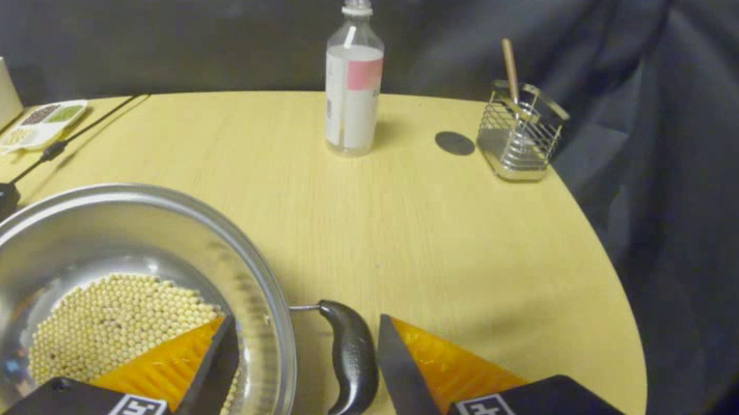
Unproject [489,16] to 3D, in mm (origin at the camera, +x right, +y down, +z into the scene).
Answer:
(197, -315, 399)

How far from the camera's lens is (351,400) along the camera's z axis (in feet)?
0.485

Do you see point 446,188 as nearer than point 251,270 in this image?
No

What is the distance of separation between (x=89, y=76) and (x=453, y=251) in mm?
682

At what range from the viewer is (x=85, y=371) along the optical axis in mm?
153

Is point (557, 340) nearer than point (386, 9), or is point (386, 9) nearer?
point (557, 340)

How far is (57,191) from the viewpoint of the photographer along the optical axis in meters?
0.278

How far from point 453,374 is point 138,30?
2.015ft

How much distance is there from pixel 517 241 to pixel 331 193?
19.9 cm

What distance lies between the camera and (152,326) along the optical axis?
0.202 meters

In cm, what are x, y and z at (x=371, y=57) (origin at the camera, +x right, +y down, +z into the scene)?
(0.7, -16.9, 30.2)

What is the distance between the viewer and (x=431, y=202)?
340 millimetres

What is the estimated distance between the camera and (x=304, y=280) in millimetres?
259

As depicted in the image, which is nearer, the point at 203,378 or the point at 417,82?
the point at 203,378

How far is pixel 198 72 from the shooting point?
0.447 m

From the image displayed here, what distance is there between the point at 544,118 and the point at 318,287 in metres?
0.335

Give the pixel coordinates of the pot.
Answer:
(4, 302)

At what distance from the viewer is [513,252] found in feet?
0.985
